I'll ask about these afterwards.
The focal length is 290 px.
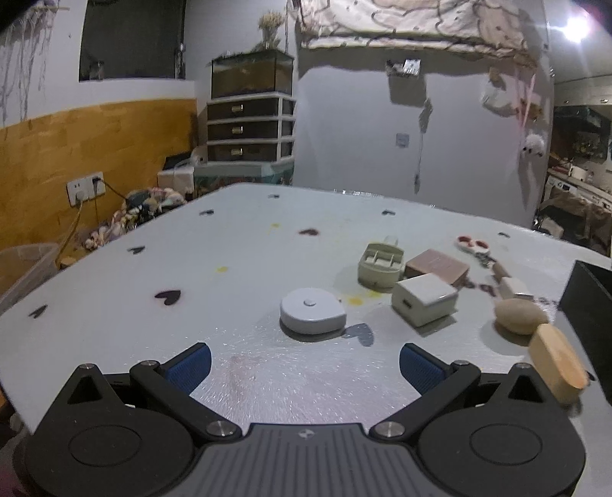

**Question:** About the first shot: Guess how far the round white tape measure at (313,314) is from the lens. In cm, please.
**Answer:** 23.8 cm

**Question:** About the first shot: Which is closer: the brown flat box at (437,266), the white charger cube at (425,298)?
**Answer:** the white charger cube

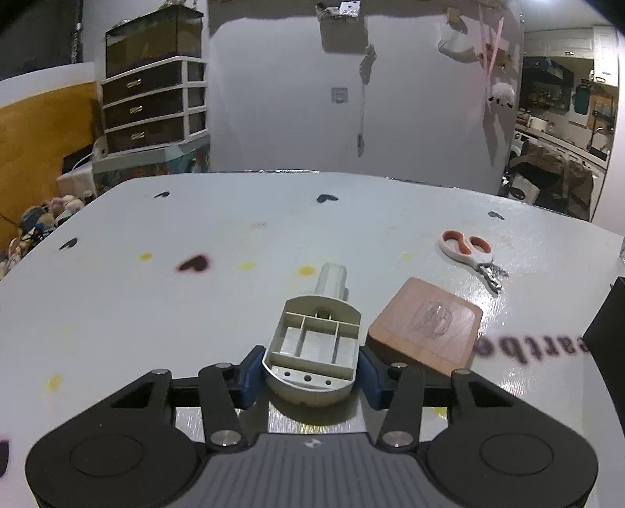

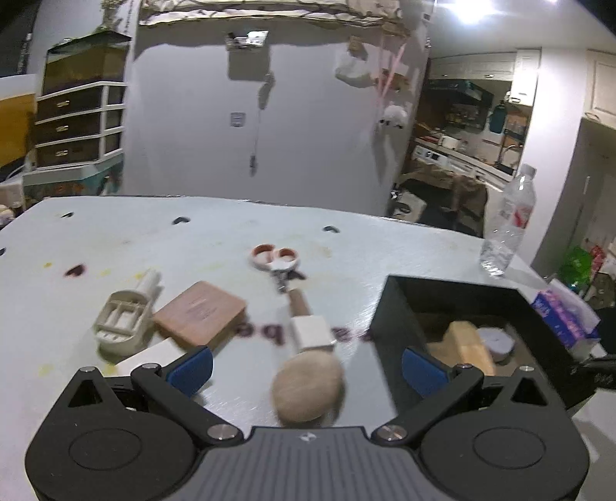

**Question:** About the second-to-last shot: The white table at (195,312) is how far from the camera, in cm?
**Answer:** 20.0 cm

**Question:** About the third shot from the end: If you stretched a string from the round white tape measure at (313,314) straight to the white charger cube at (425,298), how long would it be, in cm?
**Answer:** 10.1 cm

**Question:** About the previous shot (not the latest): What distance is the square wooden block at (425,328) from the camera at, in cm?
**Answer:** 17.1 cm

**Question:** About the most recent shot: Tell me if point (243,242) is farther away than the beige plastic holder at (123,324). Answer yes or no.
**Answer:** yes

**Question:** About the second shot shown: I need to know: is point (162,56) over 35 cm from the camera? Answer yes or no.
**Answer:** yes

